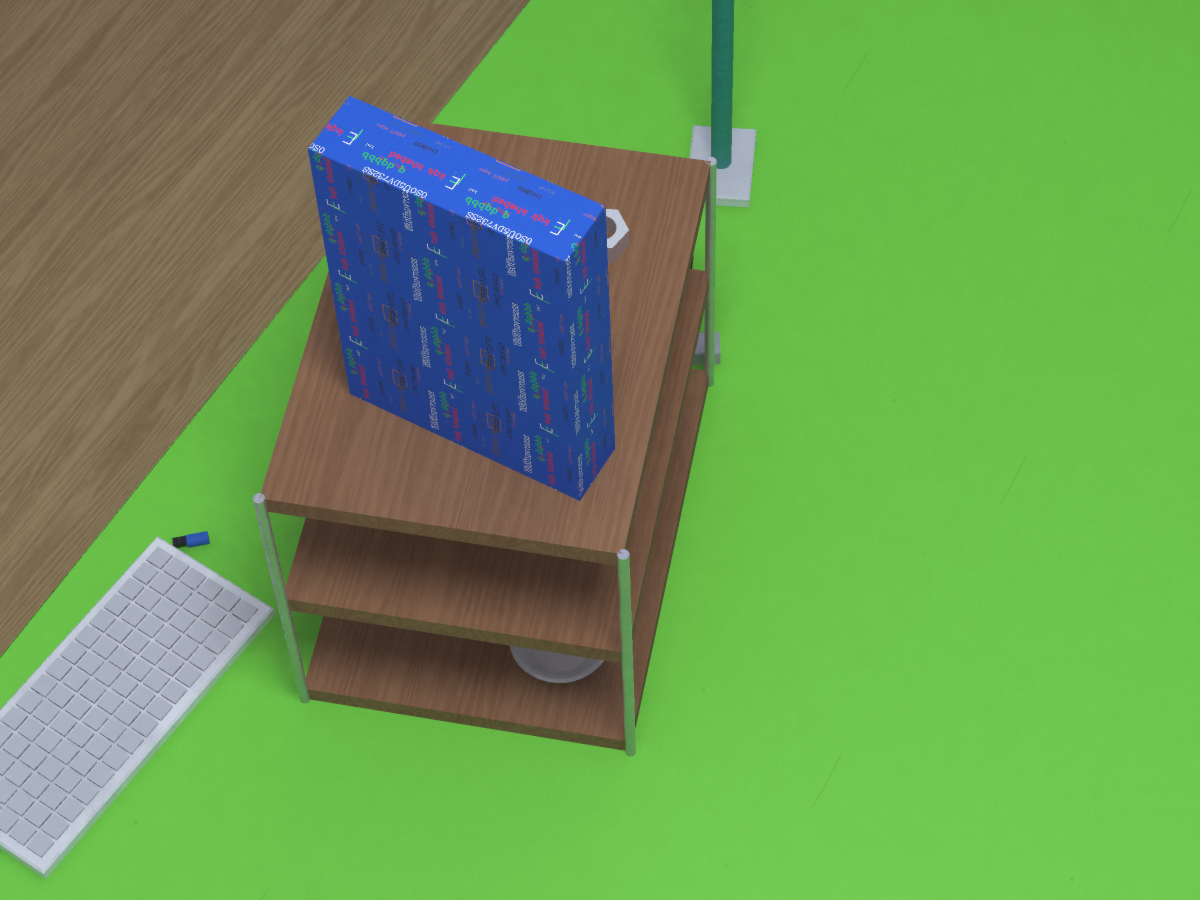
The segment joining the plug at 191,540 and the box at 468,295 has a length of 0.6 m.
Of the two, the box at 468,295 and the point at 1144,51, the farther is the point at 1144,51.
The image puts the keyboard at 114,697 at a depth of 2.5 m.
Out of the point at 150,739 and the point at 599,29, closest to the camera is the point at 150,739.
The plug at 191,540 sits 2.6 m from the camera.
